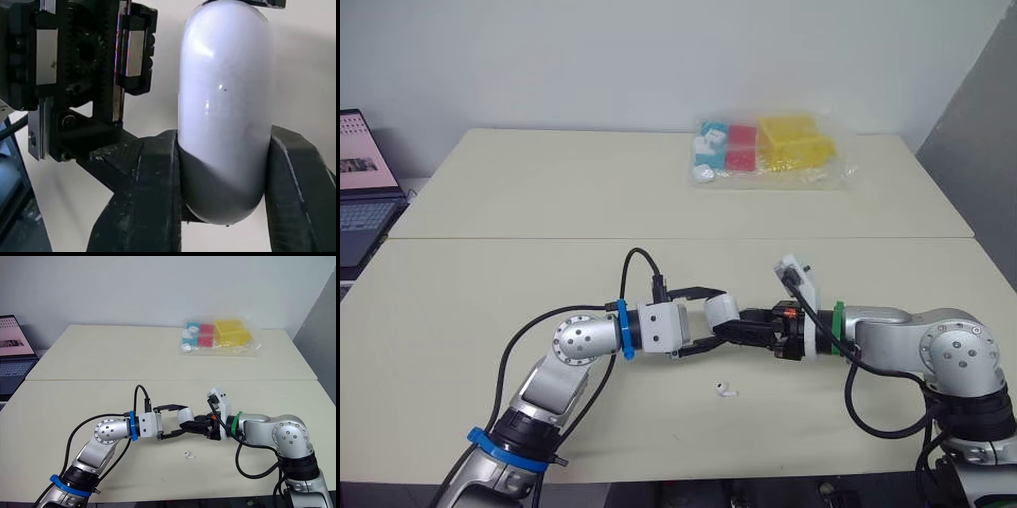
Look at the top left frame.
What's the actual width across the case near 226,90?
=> 2.0 centimeters
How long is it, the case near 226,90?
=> 5.0 centimeters
